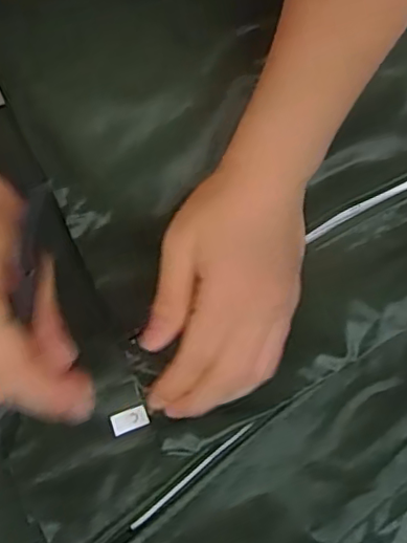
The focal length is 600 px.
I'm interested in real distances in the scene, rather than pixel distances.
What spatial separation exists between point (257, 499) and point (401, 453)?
0.249ft

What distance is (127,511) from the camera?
324mm

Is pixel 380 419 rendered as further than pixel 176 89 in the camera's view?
No

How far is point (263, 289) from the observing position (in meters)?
0.296

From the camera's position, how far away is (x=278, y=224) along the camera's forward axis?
1.001 feet

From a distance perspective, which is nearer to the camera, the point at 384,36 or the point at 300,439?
the point at 384,36

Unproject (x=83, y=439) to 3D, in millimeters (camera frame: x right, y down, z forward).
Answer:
(-61, 85, 333)

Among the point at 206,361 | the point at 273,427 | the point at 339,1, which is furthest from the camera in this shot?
the point at 273,427

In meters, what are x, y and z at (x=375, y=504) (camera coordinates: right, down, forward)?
(0.086, 0.114, 0.310)

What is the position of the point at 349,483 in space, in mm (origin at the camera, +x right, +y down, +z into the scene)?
(74, 105, 312)

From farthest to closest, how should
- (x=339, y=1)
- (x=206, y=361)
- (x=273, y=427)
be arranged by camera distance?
(x=273, y=427), (x=206, y=361), (x=339, y=1)

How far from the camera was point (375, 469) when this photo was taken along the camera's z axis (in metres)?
0.312

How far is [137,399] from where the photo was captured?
340 mm

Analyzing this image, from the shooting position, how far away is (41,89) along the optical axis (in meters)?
0.350

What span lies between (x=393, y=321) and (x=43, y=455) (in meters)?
0.194

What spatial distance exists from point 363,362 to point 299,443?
54mm

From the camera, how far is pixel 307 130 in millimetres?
291

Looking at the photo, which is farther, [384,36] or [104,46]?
[104,46]

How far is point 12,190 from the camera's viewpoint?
0.306 meters

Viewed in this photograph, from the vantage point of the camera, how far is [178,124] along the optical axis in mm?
353

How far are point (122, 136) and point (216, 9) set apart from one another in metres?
0.094

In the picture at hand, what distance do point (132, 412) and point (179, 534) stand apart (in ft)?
0.207

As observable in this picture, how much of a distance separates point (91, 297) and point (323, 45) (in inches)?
7.24
